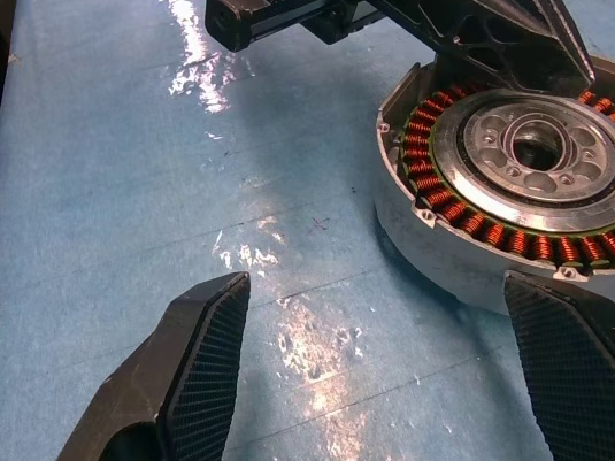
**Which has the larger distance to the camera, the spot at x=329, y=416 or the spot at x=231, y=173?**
The spot at x=231, y=173 is more distant.

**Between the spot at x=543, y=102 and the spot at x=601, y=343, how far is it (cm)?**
It's about 8.6 cm.

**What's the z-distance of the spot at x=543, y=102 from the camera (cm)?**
It's 13.0 cm away.

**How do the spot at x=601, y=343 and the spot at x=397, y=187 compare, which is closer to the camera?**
I'd say the spot at x=601, y=343.

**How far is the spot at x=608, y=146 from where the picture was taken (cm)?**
The camera is 12.1 cm from the spot at x=608, y=146.

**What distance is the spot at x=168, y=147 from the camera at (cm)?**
I'd estimate 18.4 cm.

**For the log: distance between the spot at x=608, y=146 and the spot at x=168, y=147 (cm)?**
It comes to 15.3 cm.

